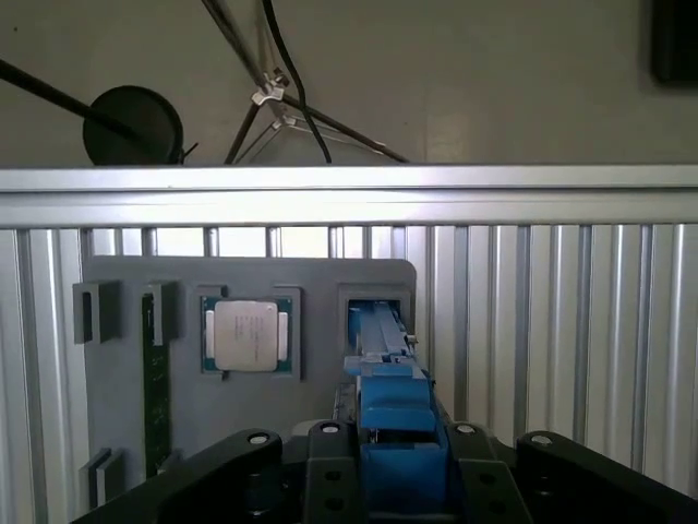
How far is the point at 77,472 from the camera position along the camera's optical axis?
0.827 feet

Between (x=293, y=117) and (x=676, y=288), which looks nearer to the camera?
(x=676, y=288)

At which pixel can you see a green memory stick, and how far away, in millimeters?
[156, 376], 258 millimeters

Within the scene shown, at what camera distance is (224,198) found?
27.1 cm

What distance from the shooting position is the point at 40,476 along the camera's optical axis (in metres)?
0.273

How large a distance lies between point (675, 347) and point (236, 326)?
0.932 feet

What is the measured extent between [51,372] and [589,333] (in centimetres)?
34.7

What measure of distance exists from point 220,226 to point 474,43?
1.046 meters

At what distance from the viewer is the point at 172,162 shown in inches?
39.33

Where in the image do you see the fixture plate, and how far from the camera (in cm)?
[316,284], 26.7 cm

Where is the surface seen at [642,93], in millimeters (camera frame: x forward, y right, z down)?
(1091, 752, -446)

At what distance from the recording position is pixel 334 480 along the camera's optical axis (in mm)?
91

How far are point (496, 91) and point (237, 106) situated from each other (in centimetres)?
64.6

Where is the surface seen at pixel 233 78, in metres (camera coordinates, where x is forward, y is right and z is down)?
(1.040, -0.278, -0.460)

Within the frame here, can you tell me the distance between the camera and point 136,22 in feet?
3.388

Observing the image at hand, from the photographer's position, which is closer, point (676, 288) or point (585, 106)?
point (676, 288)

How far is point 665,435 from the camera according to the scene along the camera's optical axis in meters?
0.283

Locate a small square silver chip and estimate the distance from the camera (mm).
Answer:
[245, 335], 256 mm

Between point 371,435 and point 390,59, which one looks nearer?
point 371,435

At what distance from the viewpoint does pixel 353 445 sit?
0.363 feet
